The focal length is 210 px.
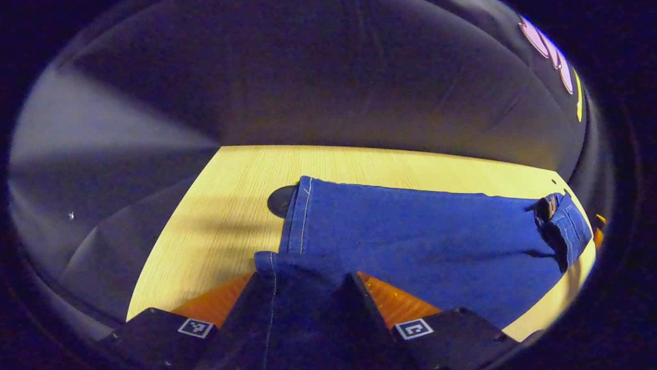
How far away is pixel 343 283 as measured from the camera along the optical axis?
0.134m

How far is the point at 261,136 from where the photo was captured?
0.930ft

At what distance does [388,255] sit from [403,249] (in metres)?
0.017

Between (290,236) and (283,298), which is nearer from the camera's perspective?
(283,298)

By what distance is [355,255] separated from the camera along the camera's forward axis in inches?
6.32

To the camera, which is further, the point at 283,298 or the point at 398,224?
the point at 398,224

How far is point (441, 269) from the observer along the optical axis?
0.490 feet

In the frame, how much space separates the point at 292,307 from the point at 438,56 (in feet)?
1.025

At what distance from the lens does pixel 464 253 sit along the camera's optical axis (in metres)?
0.162

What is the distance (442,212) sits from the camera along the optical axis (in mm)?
205

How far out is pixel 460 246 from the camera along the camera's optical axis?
6.67 inches

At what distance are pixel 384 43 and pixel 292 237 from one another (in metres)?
0.243

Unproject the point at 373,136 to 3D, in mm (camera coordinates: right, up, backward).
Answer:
(69, 83, -298)

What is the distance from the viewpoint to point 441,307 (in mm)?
115

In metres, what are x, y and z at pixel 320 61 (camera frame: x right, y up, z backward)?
(-0.005, 0.155, -0.184)

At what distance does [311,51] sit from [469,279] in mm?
302

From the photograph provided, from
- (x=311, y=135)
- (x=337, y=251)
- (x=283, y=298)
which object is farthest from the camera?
(x=311, y=135)

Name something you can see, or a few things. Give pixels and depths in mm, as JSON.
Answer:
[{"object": "cuff", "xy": [266, 264], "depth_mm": 136}]
